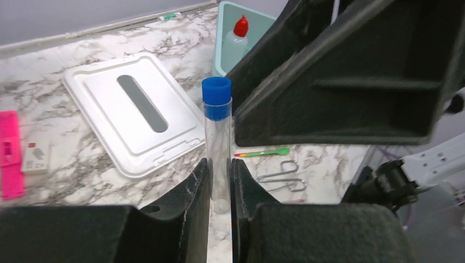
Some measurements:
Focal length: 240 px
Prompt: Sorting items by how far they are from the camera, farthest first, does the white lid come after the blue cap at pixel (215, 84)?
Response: No

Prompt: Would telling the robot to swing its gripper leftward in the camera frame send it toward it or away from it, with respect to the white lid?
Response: Toward it

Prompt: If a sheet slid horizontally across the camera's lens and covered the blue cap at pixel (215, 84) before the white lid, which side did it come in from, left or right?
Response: Right

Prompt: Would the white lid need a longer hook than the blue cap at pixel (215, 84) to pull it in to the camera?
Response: Yes

